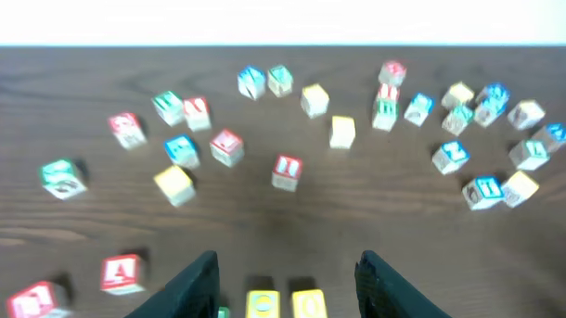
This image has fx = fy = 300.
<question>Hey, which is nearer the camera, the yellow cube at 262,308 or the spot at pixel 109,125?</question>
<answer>the yellow cube at 262,308</answer>
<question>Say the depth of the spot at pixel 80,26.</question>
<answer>49.7cm</answer>
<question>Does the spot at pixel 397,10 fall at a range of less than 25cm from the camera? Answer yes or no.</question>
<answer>no</answer>
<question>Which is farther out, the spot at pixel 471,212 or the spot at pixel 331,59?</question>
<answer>the spot at pixel 331,59</answer>
